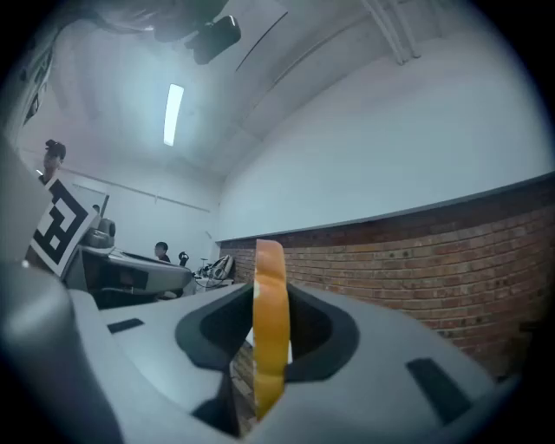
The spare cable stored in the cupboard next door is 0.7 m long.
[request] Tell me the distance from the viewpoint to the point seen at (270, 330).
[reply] Roughly 3.0 in from the viewpoint.
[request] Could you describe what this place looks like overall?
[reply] It's an indoor room with white upper walls, a stretch of exposed brick and a bright strip light on the ceiling. A gripper with dark fingertips is in the foreground with an upright orange object between them. Over on the left there is some equipment, a black-and-white square marker and a person's head in the background.
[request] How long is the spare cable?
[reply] 0.7 m
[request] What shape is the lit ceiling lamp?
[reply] A long, thin rectangle
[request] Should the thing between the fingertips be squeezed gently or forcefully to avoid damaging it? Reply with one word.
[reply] Gently
